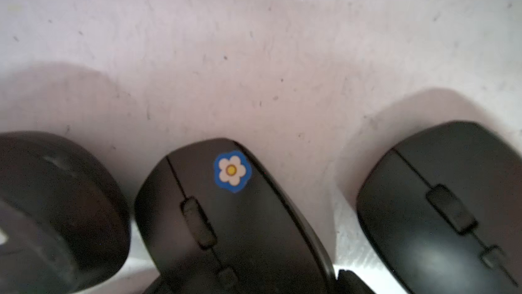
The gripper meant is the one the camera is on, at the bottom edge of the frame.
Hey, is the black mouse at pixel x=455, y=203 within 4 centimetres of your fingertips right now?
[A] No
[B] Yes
A
